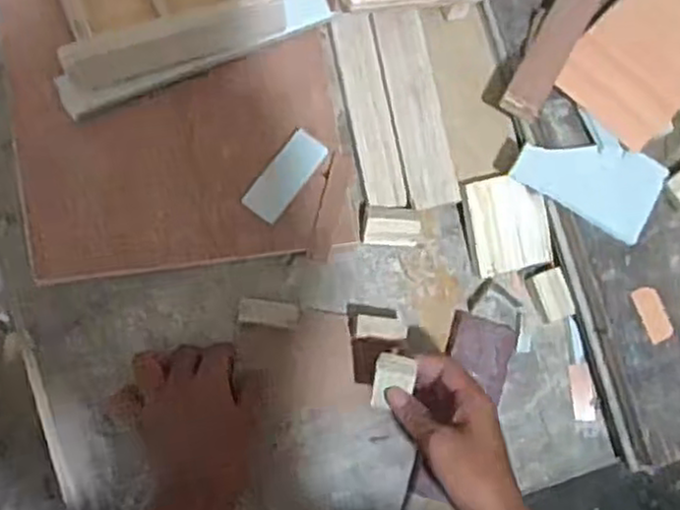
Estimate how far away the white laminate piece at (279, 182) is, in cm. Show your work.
Opposite edges: (316, 139), (254, 215)
Actual size ≈ 8.0 cm
Size in pixels = √((316 − 254)² + (215 − 139)²) = 98 px
Focal length ≈ 710 px
Distance from the camera = focal length × actual size / size in pixels = 710 × 8.0 / 98 = 58.0 cm
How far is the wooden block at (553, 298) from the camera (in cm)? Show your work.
Opposite edges: (541, 270), (561, 321)
Actual size ≈ 4.7 cm
Size in pixels = √((561 − 541)² + (321 − 270)²) = 55 px
Distance from the camera = focal length × actual size / size in pixels = 710 × 4.7 / 55 = 60.7 cm
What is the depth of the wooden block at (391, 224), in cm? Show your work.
Opposite edges: (362, 225), (421, 228)
Actual size ≈ 4.9 cm
Size in pixels = √((421 − 362)² + (228 − 225)²) = 59 px
Distance from the camera = focal length × actual size / size in pixels = 710 × 4.9 / 59 = 59.0 cm
